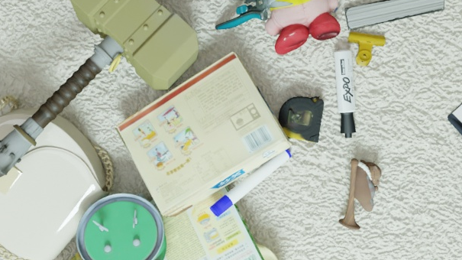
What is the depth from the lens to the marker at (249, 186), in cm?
100.9
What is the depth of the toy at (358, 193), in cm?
100.4
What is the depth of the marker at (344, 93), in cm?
100.4
